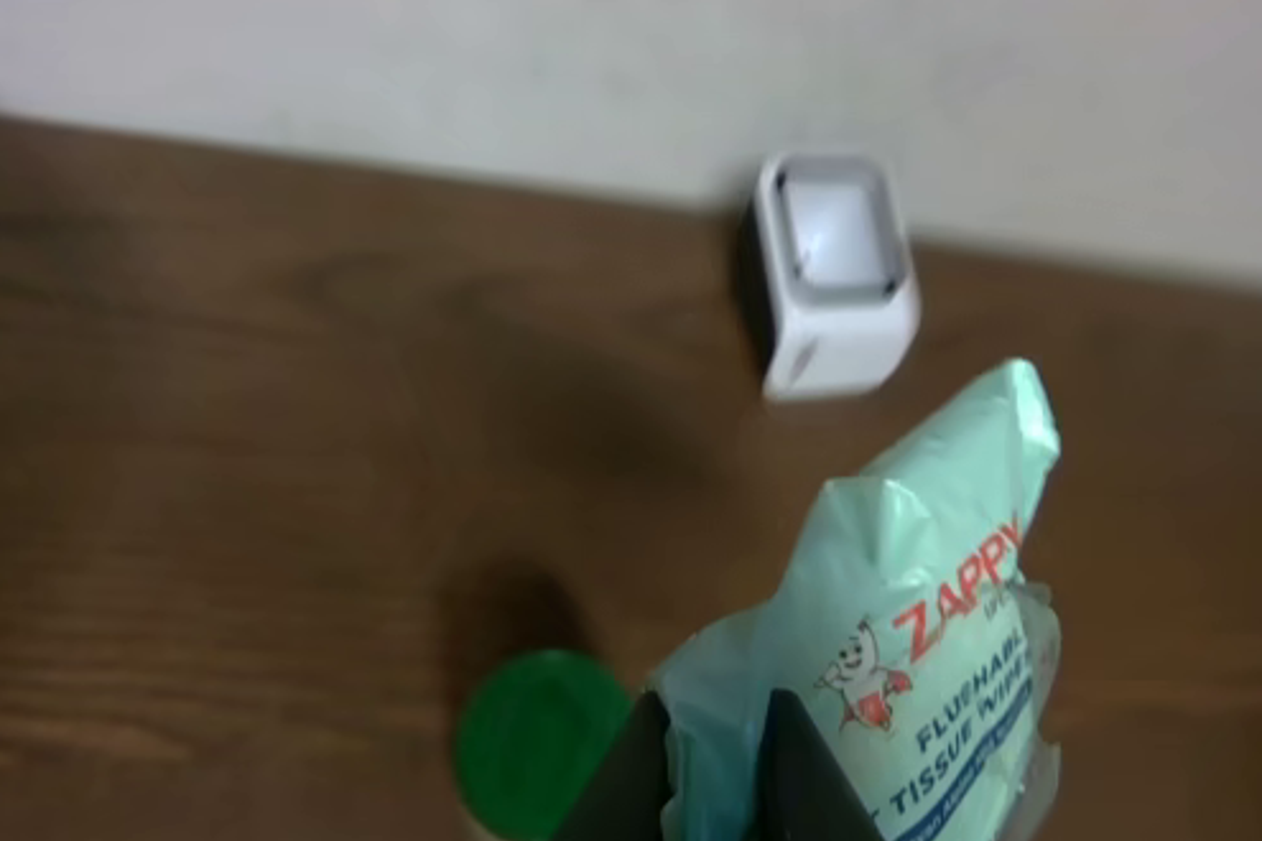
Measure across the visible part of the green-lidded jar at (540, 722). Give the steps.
Actual span ≈ 6.7 cm
Endpoints: (477, 824), (582, 655)
Span in the image = √((582 - 477)² + (824 - 655)²) = 199 px
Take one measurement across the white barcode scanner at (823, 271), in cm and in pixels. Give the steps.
Actual span ≈ 15.0 cm
Endpoints: (800, 154), (848, 394)
Span in the image = √((848 - 800)² + (394 - 154)²) = 245 px
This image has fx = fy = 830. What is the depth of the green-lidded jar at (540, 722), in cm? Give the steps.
Distance from the camera = focal length · actual span / span in the image = 830 · 6.7 / 199 = 27.9 cm
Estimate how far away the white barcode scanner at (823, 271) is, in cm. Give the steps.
Distance from the camera = focal length · actual span / span in the image = 830 · 15.0 / 245 = 50.8 cm
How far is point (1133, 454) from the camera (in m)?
0.574
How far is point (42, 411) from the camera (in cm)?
38.5
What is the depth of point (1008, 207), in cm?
59.2
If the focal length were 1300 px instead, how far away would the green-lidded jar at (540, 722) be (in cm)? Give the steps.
Distance from the camera = focal length · actual span / span in the image = 1300 · 6.7 / 199 = 43.8 cm
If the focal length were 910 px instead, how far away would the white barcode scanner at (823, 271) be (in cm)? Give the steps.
Distance from the camera = focal length · actual span / span in the image = 910 · 15.0 / 245 = 55.7 cm
